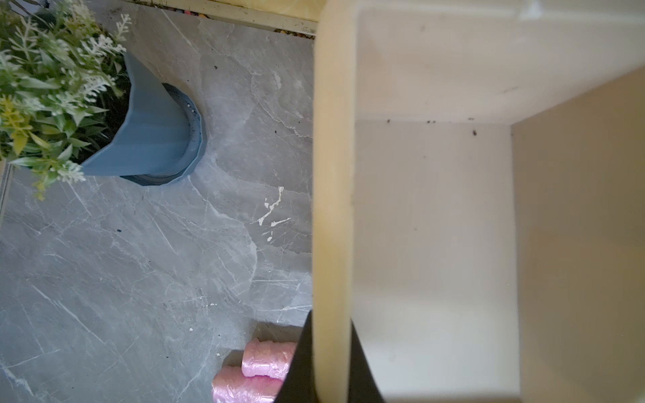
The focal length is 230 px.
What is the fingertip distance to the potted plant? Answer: 23.3 centimeters
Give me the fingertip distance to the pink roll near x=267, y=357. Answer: 24.8 centimeters
